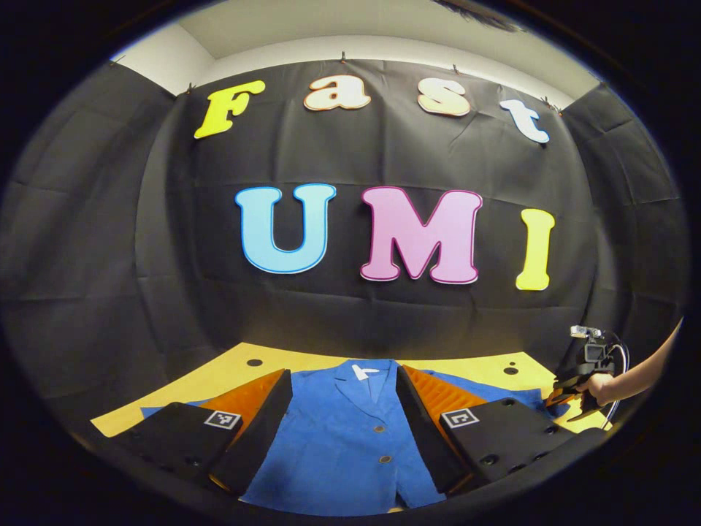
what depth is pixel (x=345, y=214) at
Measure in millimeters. 800
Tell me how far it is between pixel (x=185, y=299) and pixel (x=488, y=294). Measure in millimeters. 1296
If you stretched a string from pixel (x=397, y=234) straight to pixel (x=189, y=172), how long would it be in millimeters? 975
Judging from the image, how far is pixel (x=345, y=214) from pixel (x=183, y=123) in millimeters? 1066
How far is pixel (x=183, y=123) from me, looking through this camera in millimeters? 773
